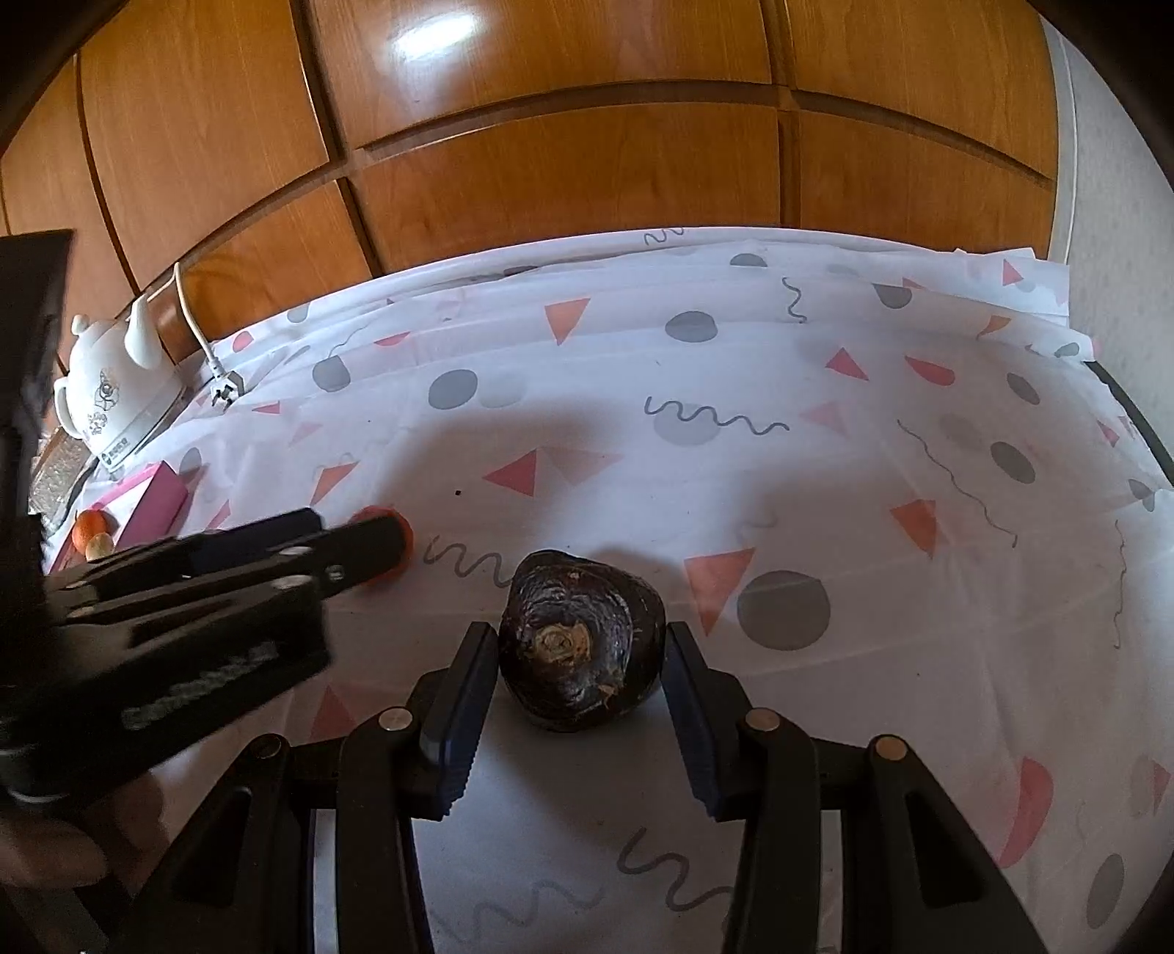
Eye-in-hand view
Before I pick it up, is the dark purple root vegetable at (580,647) wider than 8 cm?
no
Estimate how far from the lens the dark purple root vegetable at (580,647) is.
10.9 cm
